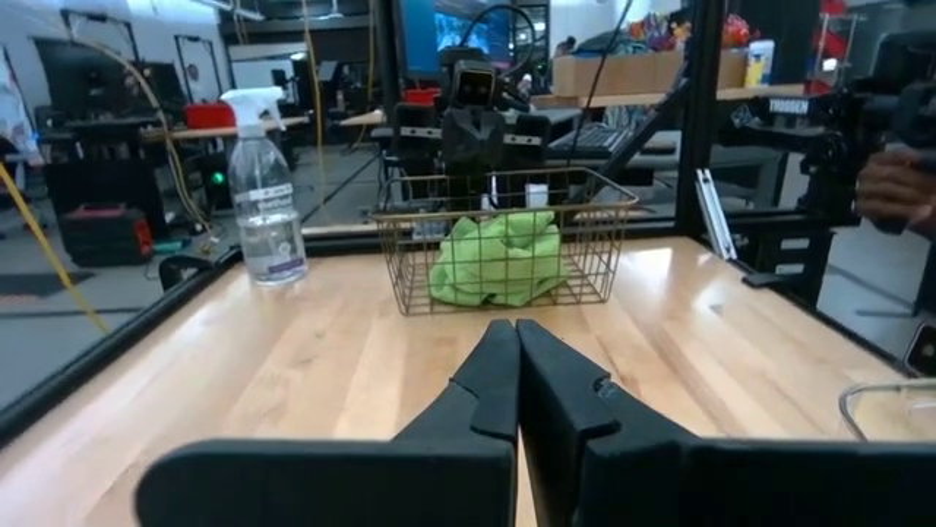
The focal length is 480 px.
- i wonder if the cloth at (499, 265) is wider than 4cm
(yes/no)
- yes
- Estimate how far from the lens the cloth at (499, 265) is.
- About 53.0cm from the camera.
